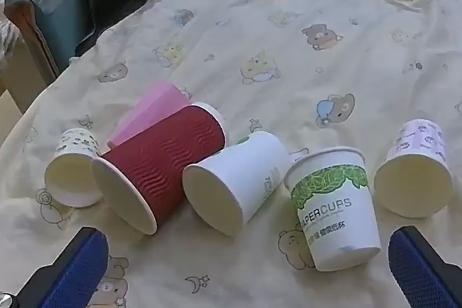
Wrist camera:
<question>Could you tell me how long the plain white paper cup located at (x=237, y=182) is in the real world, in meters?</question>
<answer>0.099 meters</answer>
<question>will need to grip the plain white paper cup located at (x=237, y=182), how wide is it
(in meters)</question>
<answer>0.059 meters</answer>
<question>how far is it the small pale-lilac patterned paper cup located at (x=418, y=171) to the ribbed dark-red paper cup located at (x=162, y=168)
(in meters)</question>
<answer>0.216 meters</answer>
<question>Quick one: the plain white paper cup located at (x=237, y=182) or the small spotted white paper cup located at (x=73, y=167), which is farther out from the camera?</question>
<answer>the small spotted white paper cup</answer>
